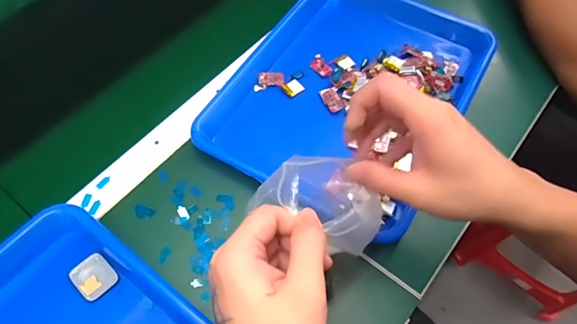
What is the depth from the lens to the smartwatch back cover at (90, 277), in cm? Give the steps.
Opposite edges: (77, 290), (109, 264)
Physical span parallel to the image plane ≈ 3.9 cm
Span in pixels = sqrt((109 - 77)^2 + (290 - 264)^2) = 41 px
Focal length ≈ 380 px
Distance from the camera = focal length * physical span / span in pixels = 380 * 3.9 / 41 = 36.1 cm
